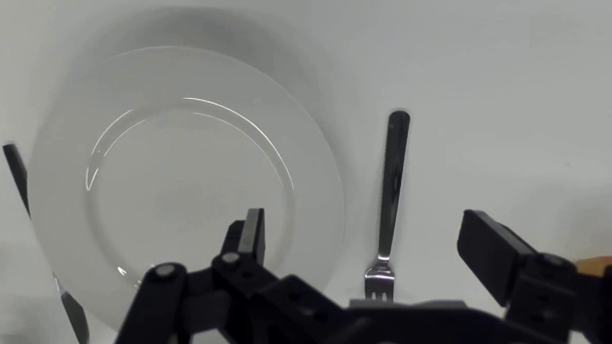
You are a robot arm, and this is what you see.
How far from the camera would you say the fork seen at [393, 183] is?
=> roughly 0.289 meters
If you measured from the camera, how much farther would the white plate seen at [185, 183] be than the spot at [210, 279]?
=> roughly 0.182 meters
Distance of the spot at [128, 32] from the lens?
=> roughly 0.275 meters
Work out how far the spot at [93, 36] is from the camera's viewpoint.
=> roughly 0.276 meters
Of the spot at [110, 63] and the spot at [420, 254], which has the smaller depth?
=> the spot at [110, 63]
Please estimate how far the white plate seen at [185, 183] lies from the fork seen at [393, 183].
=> roughly 0.169 meters
